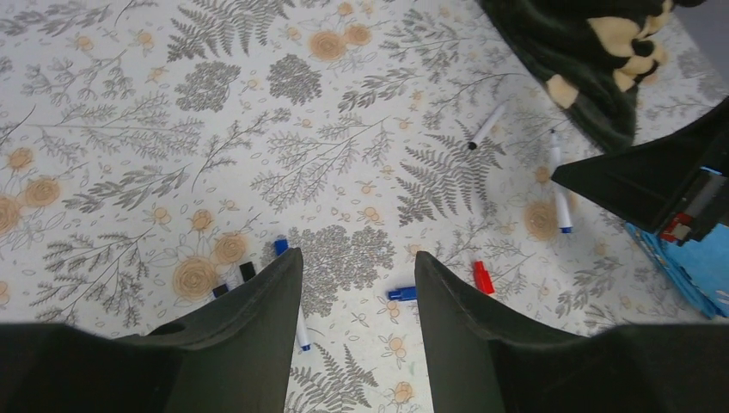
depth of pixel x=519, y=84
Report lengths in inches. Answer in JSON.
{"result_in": 17.9}
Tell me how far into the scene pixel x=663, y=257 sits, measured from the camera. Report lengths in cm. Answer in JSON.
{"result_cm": 41.3}
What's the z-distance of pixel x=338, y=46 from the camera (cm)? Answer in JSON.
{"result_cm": 42.5}
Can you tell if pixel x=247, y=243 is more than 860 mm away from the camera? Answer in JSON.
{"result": false}
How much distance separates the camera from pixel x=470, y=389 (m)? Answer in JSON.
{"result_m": 0.072}
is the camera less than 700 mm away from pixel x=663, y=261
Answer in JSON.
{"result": true}
